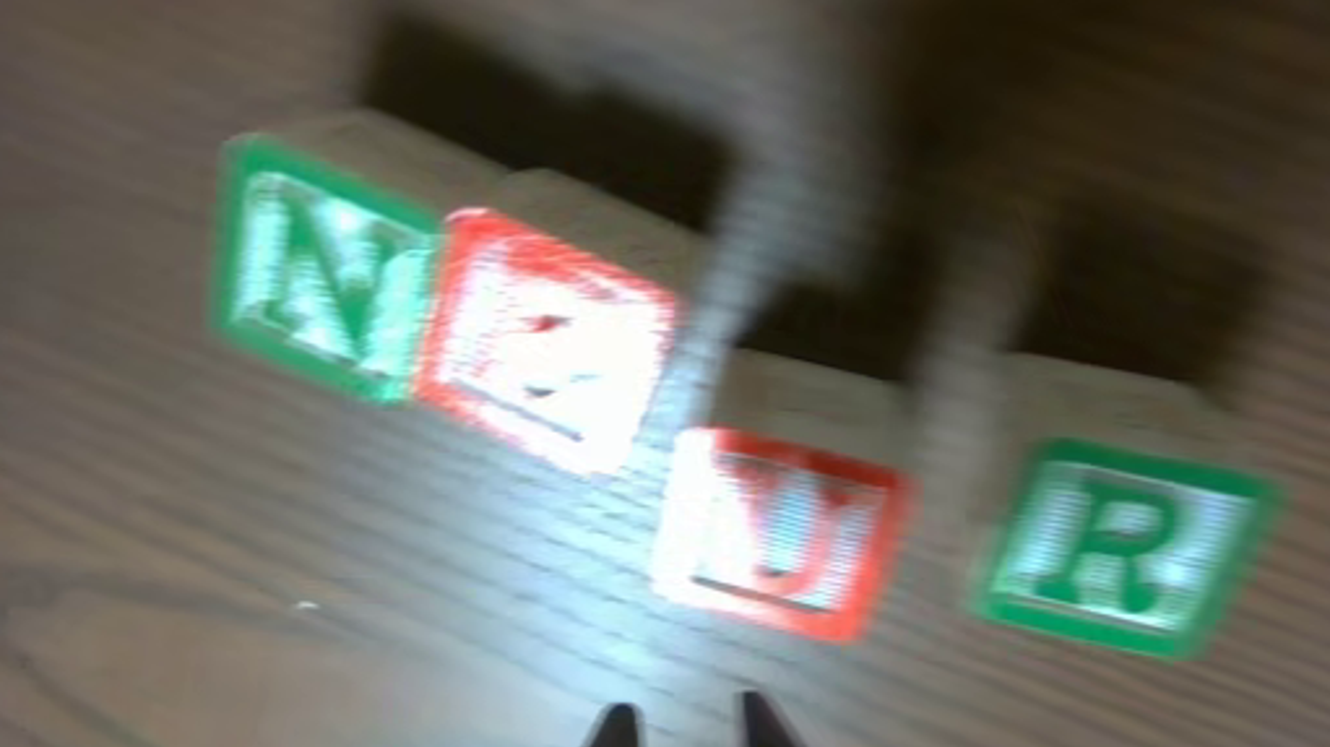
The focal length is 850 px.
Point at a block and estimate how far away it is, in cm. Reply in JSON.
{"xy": [347, 186], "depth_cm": 10.8}
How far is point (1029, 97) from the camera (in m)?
0.115
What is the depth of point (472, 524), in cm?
16.5
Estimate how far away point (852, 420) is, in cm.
12.1
